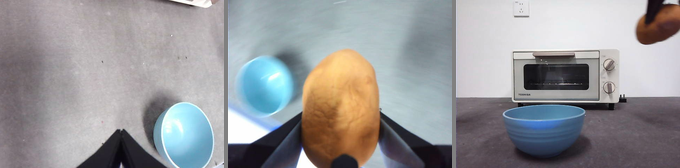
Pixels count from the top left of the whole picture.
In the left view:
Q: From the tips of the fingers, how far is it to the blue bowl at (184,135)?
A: That's about 286 mm.
